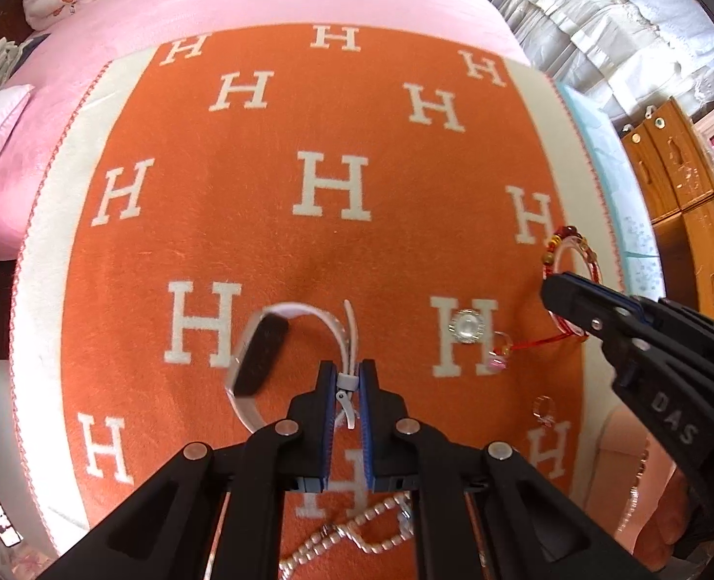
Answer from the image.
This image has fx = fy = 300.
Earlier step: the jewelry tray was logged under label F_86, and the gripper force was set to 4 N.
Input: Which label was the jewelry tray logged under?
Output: The jewelry tray was logged under label F_86.
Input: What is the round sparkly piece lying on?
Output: The orange blanket with H letters
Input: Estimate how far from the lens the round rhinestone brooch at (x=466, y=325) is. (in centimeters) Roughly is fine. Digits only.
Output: 17
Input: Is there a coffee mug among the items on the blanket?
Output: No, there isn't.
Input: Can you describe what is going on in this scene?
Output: A black gripper is holding the strap of a pale watch with a dark face above an orange blanket patterned with white letter H's. Jewelry is spread around it, including a string of beads, a round sparkly piece and a red cord bracelet that a second black gripper seems to be holding. Pink bedding and wooden drawers can be seen in the background.
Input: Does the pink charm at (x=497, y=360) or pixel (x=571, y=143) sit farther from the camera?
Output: pixel (x=571, y=143)
